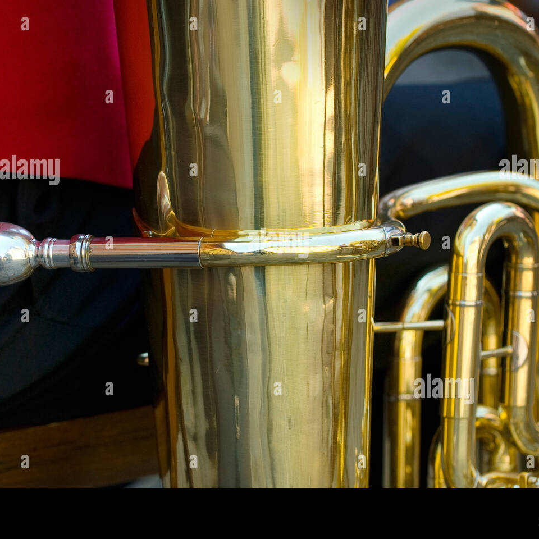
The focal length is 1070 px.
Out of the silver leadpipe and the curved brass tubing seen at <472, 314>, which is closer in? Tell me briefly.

the silver leadpipe

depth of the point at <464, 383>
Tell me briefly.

0.562 metres from the camera.

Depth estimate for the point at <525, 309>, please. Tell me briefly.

0.596 metres or so.

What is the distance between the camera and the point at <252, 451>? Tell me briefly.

About 0.489 metres from the camera.

